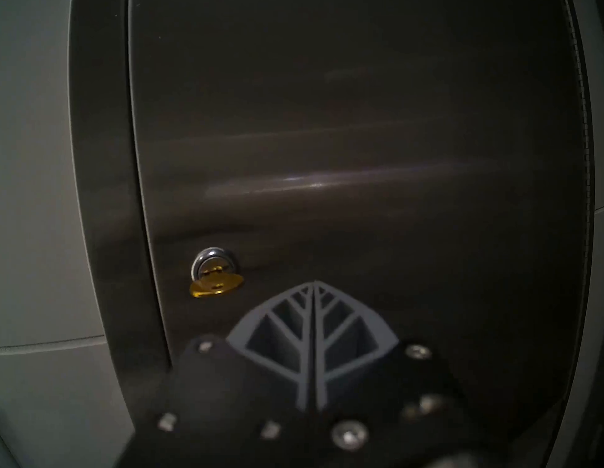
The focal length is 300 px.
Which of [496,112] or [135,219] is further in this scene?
[496,112]

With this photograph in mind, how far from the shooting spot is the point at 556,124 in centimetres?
22.6

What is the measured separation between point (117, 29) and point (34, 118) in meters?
0.052

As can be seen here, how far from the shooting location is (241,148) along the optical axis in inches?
5.35

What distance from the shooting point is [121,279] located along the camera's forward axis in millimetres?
127

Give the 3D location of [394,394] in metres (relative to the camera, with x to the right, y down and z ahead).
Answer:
(0.021, 0.036, 0.067)

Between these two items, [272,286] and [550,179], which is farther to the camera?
[550,179]

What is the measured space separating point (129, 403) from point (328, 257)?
0.121 metres

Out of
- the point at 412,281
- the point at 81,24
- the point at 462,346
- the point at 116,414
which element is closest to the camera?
the point at 81,24

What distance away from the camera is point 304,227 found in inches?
6.03

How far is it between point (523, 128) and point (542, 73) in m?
0.064

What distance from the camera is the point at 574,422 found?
0.381 meters

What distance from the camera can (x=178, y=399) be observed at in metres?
0.068

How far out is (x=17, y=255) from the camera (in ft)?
0.375

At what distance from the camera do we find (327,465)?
2.03 inches

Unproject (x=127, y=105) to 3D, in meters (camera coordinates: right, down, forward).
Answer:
(-0.074, -0.053, 0.117)

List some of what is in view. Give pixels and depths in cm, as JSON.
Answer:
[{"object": "silver lock", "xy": [211, 260], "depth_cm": 13.8}]

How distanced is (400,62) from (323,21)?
5.2 cm
